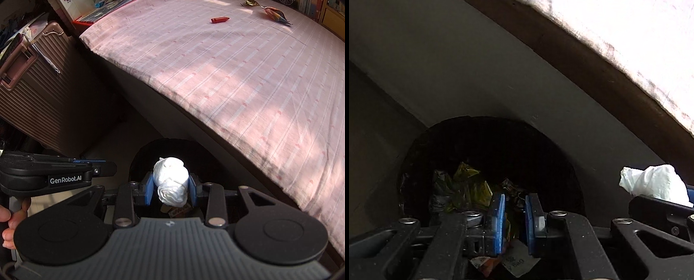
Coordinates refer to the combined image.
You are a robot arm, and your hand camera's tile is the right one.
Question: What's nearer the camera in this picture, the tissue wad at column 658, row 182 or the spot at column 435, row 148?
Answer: tissue wad at column 658, row 182

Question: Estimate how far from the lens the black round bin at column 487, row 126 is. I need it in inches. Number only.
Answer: 17.8

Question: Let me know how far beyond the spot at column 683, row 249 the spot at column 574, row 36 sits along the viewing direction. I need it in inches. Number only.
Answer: 5.2

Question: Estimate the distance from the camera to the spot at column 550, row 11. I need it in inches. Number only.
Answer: 8.0

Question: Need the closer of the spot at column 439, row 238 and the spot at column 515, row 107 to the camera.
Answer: spot at column 439, row 238

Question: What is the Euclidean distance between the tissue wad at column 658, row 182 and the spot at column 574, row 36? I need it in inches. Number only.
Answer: 4.7

